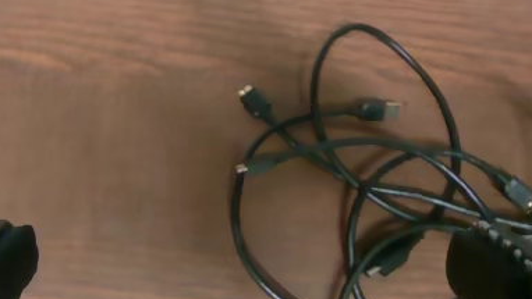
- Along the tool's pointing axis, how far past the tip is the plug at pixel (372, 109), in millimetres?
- 228 mm
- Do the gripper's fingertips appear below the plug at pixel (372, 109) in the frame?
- yes
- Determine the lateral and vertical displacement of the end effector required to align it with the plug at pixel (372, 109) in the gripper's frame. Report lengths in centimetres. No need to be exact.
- right: 9 cm, down: 9 cm
